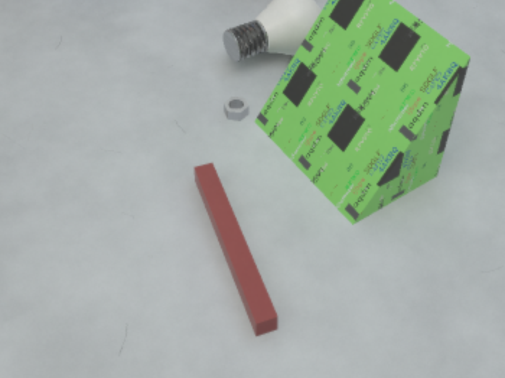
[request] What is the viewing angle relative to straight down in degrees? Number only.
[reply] 40
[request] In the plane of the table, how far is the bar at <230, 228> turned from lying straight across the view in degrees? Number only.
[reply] 71
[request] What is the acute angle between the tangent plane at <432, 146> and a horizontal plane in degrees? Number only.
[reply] 90
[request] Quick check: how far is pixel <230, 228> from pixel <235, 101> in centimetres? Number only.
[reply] 12.0
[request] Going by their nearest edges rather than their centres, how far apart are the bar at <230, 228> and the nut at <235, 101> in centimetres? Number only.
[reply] 5.5
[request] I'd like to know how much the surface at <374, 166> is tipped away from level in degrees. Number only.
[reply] 54
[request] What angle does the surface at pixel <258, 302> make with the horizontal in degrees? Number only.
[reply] 0
